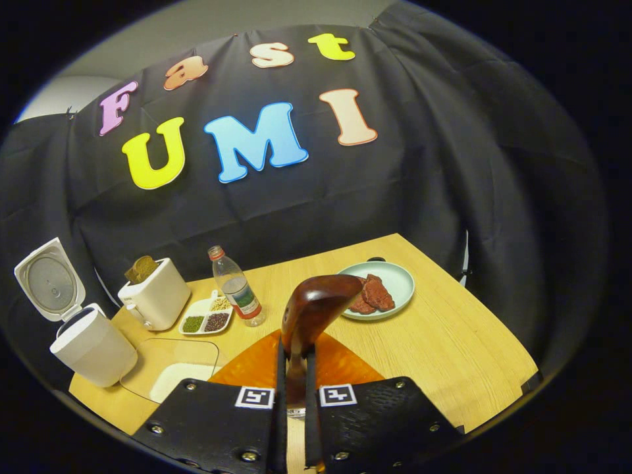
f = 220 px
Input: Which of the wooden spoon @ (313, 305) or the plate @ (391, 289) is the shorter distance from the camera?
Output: wooden spoon
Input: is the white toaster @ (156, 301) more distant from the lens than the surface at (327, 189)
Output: No.
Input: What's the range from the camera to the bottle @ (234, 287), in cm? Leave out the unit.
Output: 41.3
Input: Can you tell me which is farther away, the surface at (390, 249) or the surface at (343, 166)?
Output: surface at (343, 166)
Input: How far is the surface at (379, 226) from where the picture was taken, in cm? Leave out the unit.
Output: 86.0
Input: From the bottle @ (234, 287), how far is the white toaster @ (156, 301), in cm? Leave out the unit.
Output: 28.8
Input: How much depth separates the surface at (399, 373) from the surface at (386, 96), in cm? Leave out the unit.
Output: 42.4
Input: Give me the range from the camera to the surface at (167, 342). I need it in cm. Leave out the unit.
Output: 39.5
